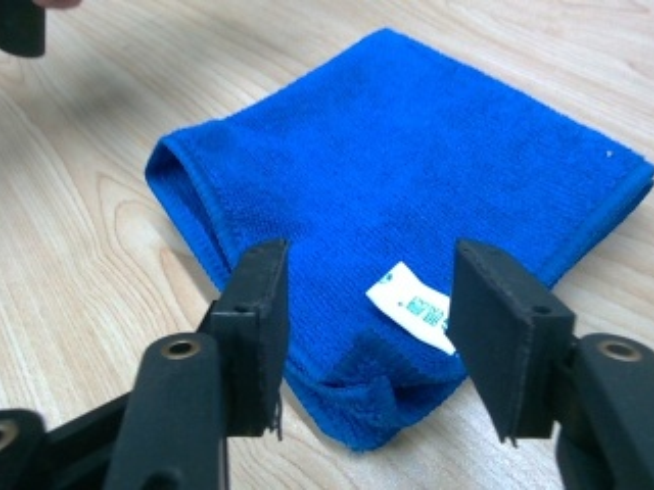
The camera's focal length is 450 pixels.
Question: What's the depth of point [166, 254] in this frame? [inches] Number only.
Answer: 7.7

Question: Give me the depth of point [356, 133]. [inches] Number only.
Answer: 7.7

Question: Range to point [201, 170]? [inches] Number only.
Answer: 6.7

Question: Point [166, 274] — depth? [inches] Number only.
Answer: 7.5

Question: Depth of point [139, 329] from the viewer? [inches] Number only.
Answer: 6.9

